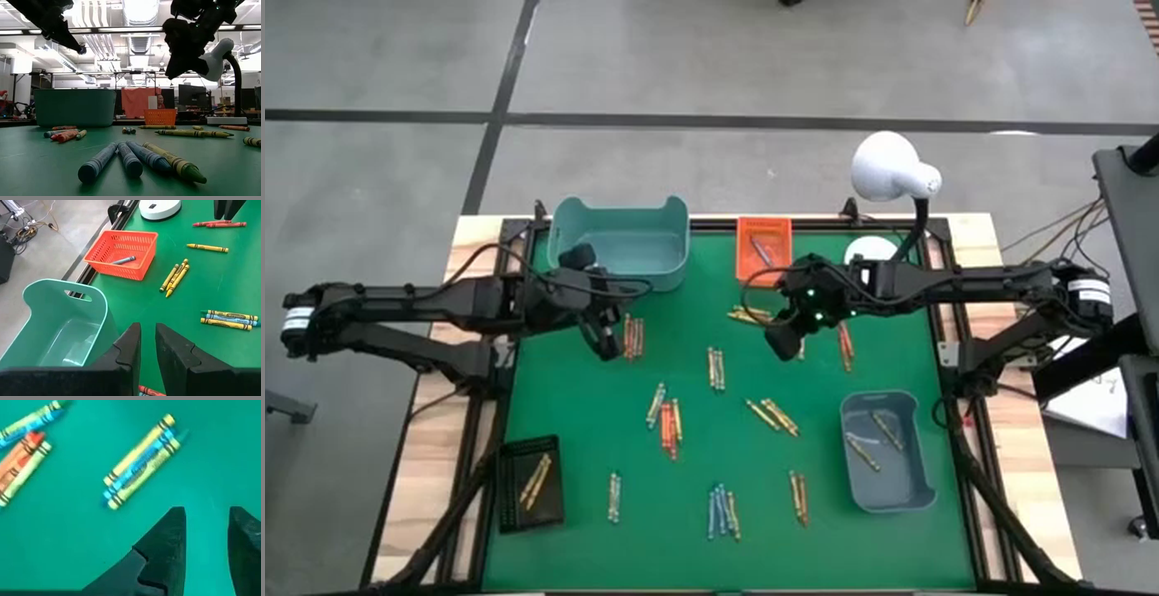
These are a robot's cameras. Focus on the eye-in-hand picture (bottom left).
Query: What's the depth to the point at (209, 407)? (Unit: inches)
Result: 9.7 inches.
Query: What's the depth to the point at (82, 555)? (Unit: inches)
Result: 11.3 inches.
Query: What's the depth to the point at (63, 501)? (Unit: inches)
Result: 12.0 inches.
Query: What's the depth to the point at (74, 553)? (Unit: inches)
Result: 11.5 inches.
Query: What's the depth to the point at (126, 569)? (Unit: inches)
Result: 2.7 inches.
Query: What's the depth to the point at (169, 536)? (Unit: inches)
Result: 3.3 inches.
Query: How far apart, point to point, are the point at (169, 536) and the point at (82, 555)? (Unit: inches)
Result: 8.4 inches.
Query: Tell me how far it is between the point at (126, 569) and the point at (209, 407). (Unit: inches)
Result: 8.2 inches.
